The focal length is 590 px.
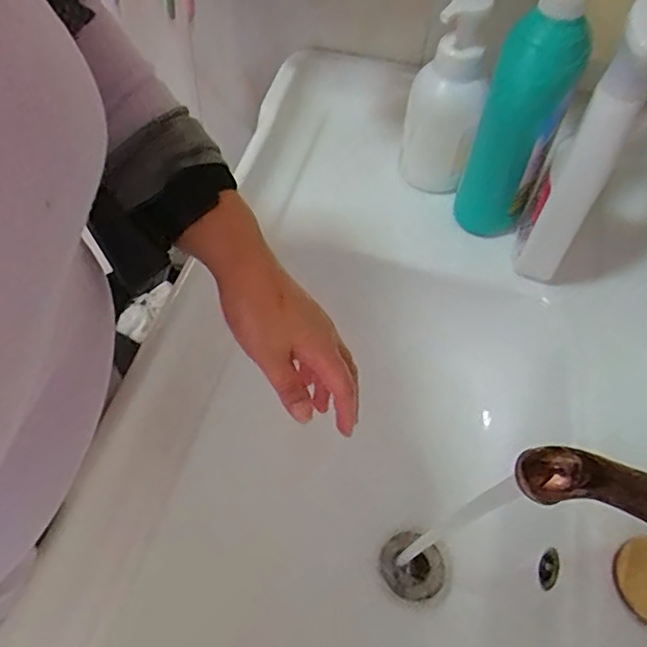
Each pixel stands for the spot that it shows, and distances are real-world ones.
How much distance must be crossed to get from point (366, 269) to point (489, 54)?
0.247m

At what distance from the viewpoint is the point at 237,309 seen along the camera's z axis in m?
0.390

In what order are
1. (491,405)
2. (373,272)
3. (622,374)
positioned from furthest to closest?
(373,272) → (491,405) → (622,374)

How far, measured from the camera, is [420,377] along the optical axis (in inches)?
24.81

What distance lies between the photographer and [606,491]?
31.1 centimetres

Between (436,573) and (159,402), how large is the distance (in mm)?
301

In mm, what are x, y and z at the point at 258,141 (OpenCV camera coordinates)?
(-78, -217, 692)

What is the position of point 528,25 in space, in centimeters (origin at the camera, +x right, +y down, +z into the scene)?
(17.4, -25.3, 50.6)

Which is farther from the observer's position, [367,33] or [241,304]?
[367,33]

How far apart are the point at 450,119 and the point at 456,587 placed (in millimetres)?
437

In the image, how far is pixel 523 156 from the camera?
1.901 feet

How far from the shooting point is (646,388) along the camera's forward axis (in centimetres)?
51.6

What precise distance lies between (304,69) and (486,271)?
13.67 inches

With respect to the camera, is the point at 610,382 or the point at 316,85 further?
the point at 316,85

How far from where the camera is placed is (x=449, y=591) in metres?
0.546

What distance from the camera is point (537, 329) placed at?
1.854ft

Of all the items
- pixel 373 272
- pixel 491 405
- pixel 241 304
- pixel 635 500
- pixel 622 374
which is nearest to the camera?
pixel 635 500

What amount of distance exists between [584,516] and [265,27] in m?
0.638

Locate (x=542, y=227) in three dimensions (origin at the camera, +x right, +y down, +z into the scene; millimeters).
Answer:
(235, -104, 651)

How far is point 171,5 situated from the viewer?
0.637m

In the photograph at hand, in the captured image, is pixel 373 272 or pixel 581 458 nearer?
pixel 581 458

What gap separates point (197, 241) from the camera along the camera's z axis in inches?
15.23

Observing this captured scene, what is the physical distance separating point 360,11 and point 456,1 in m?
0.221
